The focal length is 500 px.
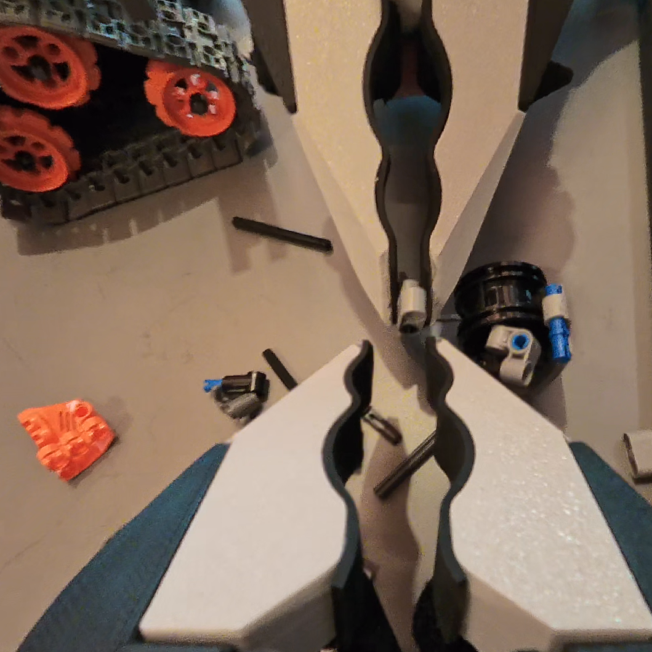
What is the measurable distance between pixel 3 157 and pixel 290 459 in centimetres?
22.5

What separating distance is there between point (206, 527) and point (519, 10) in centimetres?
14.1

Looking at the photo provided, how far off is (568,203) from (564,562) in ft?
0.57

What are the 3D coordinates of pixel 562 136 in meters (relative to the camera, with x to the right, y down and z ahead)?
(0.105, -0.080, 0.216)

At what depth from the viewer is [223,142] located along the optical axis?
0.26m

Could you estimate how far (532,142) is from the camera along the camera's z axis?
0.22m

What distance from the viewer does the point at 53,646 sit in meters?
0.06

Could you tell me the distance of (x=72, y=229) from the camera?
0.861 ft

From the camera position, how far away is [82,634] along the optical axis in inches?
2.48

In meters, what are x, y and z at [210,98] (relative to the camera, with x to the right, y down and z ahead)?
(-0.046, -0.095, 0.246)

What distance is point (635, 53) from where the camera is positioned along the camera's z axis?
0.745ft

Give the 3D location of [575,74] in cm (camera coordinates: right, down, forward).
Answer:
(11.6, -11.2, 23.0)

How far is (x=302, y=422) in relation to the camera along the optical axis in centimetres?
9.9

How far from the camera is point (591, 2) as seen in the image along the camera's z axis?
0.25 meters

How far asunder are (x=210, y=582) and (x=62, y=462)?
5.73 inches

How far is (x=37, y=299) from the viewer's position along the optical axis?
0.25m
